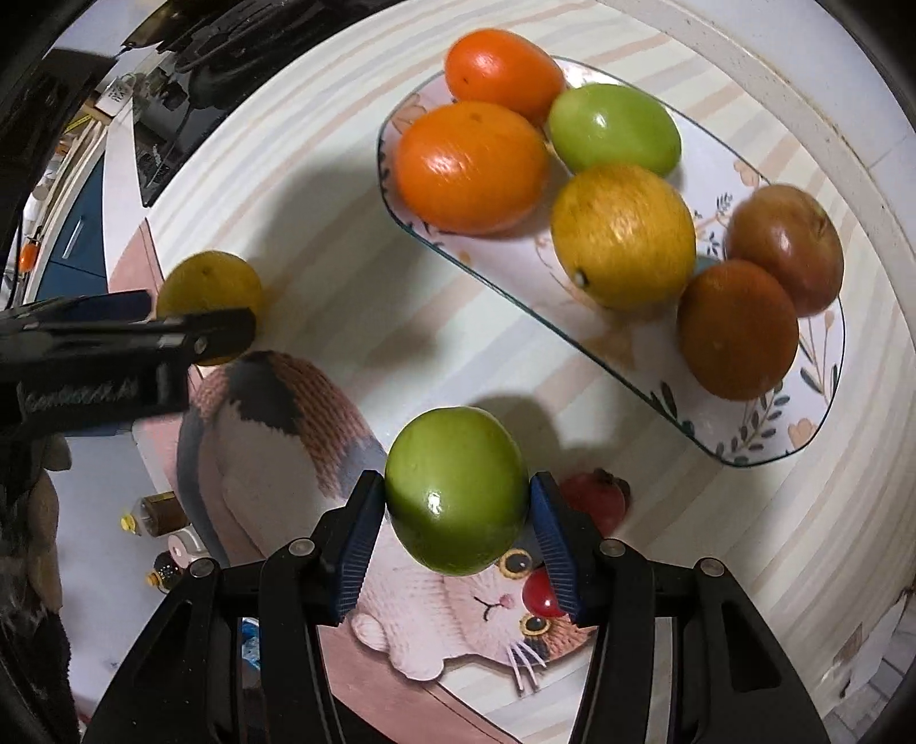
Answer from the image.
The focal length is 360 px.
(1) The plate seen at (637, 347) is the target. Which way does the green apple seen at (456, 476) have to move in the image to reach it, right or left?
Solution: right
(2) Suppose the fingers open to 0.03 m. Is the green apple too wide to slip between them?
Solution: Yep.
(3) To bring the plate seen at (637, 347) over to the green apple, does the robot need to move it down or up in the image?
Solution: down
